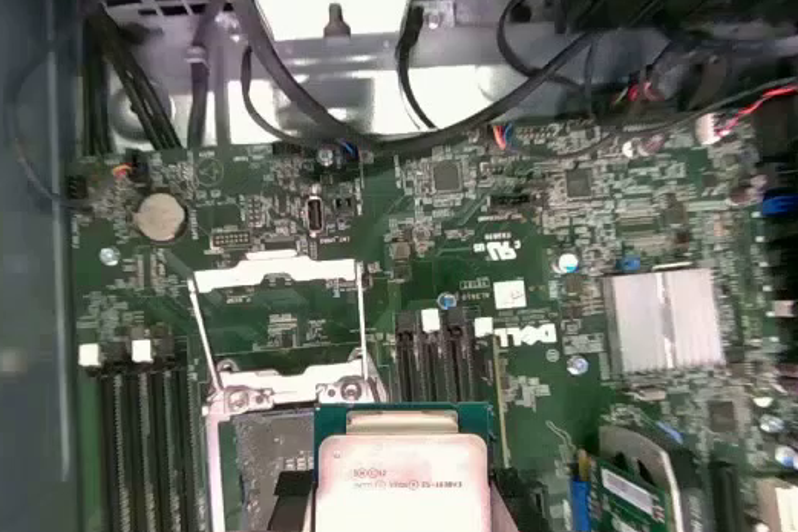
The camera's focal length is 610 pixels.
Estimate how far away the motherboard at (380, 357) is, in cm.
24.9
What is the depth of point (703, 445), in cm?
24.0
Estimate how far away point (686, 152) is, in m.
0.263
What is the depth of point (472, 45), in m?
0.274
